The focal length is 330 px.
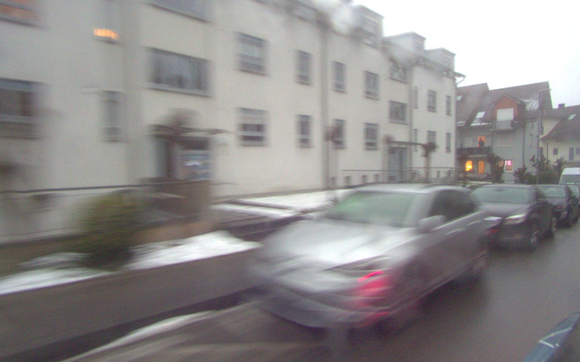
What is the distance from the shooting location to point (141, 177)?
10.2 m

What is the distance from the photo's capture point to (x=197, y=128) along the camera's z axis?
37.8 feet

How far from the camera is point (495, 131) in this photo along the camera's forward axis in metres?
38.4

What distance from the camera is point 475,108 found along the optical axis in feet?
136

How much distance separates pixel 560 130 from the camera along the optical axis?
5926 centimetres

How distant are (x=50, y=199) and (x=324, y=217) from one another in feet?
26.4

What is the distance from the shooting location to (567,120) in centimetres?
5841

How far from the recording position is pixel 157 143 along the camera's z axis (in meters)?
13.0

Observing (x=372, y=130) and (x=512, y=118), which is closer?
(x=372, y=130)

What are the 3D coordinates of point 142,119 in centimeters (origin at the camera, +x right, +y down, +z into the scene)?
(-458, -183, 1018)

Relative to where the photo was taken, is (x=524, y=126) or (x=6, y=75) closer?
(x=6, y=75)

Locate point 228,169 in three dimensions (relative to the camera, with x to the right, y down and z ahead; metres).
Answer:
(-2.28, -0.40, 12.34)

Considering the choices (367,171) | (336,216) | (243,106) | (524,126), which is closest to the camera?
(336,216)

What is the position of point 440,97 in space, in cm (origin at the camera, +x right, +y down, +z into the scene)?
(1090, -583, 2430)

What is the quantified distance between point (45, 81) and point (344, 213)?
864 cm

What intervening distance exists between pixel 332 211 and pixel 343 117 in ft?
41.7

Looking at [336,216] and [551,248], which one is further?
[551,248]

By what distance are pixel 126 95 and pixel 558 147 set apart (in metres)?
69.5

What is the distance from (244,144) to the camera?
12.8 meters

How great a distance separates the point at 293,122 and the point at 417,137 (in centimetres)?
1147

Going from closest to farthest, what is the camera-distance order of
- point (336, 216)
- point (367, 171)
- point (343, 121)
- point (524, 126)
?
point (336, 216) → point (343, 121) → point (367, 171) → point (524, 126)

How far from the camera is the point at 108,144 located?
955cm

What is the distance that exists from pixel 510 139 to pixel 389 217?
131ft
